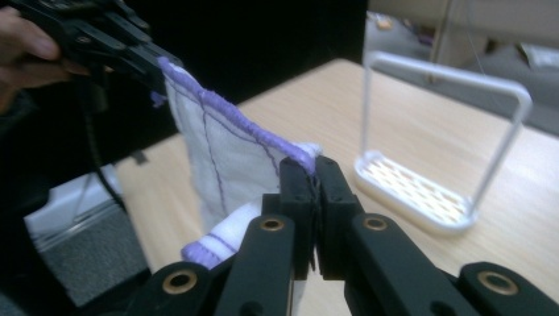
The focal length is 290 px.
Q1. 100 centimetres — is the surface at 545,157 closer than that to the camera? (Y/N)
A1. Y.

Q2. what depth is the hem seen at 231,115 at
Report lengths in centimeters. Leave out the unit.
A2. 14.8

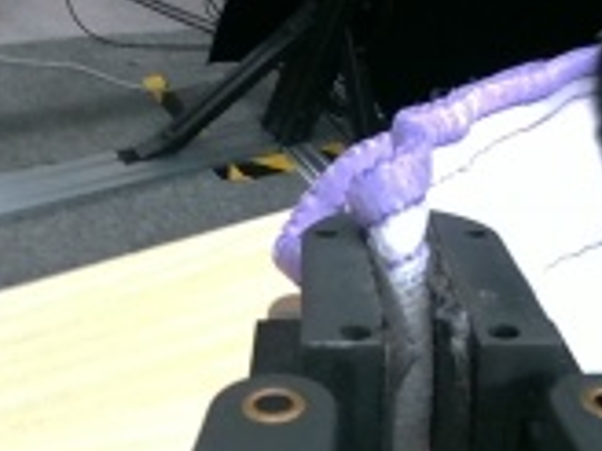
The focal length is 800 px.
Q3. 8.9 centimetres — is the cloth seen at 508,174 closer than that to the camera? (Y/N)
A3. N.

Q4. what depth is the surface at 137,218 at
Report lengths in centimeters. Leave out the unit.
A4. 134.8

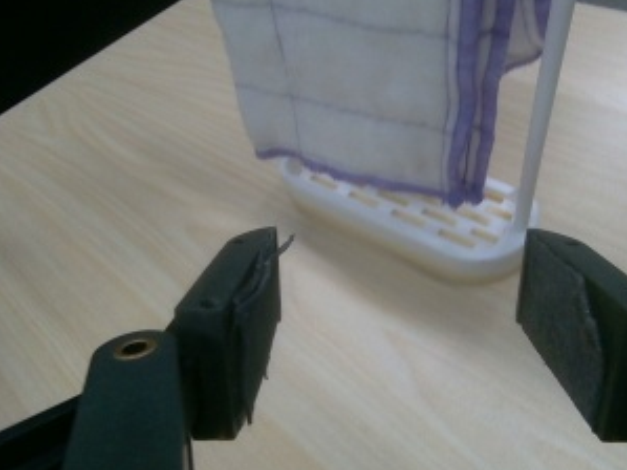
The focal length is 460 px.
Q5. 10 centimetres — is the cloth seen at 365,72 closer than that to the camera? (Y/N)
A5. N.

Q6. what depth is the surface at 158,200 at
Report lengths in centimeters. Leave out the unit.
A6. 34.0

